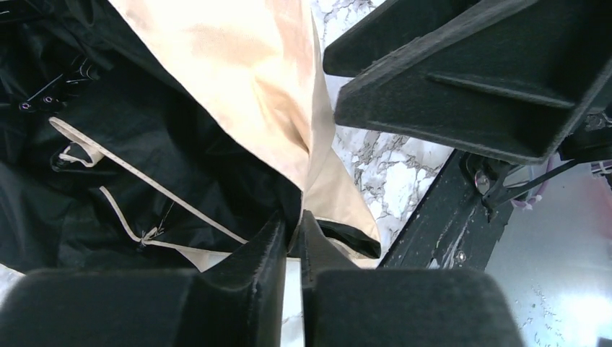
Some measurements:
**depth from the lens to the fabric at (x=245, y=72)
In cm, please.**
Roughly 12.2 centimeters from the viewpoint.

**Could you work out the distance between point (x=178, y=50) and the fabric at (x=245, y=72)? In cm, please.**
2.5 centimeters

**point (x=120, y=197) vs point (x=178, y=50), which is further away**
Probably point (x=120, y=197).

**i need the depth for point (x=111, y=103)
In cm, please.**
The depth is 12.7 centimeters.

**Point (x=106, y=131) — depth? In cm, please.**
I'd say 12.2 centimeters.

